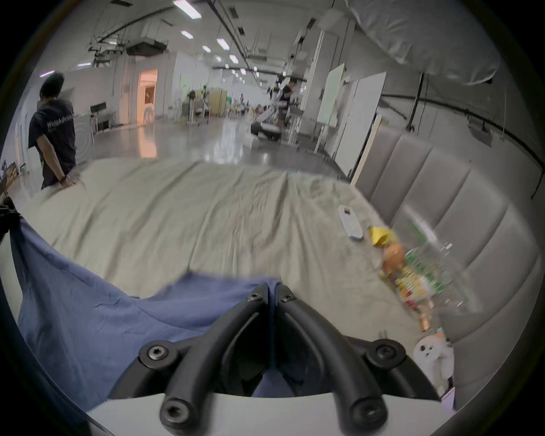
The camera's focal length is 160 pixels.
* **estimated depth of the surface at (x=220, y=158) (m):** 2.10
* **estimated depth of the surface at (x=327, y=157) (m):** 3.14
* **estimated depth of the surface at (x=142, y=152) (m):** 2.00
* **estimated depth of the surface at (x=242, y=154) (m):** 2.33
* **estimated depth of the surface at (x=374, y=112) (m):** 1.55
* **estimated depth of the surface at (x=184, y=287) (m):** 0.23
